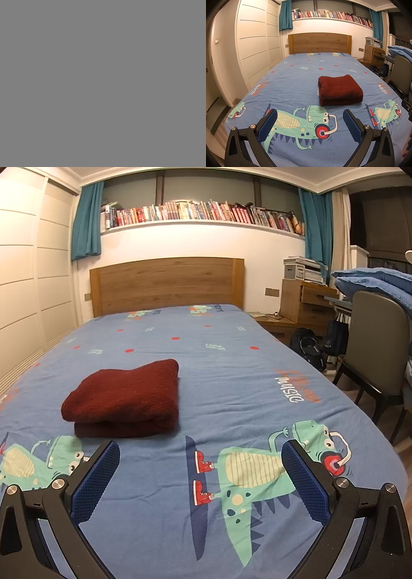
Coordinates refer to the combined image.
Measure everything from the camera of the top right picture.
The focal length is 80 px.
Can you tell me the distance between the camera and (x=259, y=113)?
26.8 centimetres

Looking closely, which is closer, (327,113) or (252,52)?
(327,113)

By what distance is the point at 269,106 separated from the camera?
29.9 centimetres

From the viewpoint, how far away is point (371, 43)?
1317mm

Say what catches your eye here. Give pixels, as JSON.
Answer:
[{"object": "blue dinosaur-print bedsheet", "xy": [296, 77]}]

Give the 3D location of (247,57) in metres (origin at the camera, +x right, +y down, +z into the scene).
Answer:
(-0.880, -0.423, 0.824)

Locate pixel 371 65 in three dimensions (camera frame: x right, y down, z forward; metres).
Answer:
(1.559, -0.548, 1.539)

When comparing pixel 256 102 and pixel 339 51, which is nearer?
pixel 256 102

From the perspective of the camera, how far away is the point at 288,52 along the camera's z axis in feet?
6.72

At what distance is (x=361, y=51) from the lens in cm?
175.8

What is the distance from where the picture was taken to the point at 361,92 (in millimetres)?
274

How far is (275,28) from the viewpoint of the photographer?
4.733 ft

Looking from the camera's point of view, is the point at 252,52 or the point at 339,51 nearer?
the point at 252,52

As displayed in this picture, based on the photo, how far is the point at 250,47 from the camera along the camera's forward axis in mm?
835

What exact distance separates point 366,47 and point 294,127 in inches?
95.27

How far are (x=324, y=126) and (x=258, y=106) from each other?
0.938ft

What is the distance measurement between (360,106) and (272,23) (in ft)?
6.97

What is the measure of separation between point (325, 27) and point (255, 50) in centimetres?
171.5
